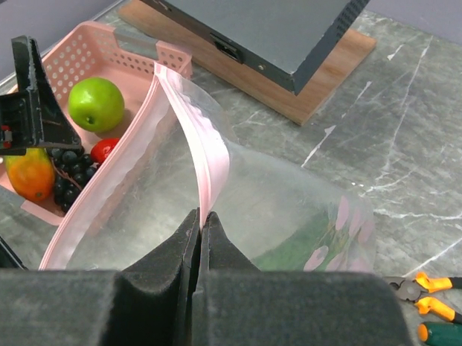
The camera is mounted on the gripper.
Next, the distance between the green apple @ (94, 100) and the red fruit @ (97, 152). approximately 2.9 inches
Before the grasp: does the green apple @ (94, 100) fit within a 4 inches grip aperture? Write 1 for yes and 0 for no. 1
What depth does the camera see the wooden board @ (296, 107) at? approximately 19.2 inches
depth of the green apple @ (94, 100) approximately 17.3 inches
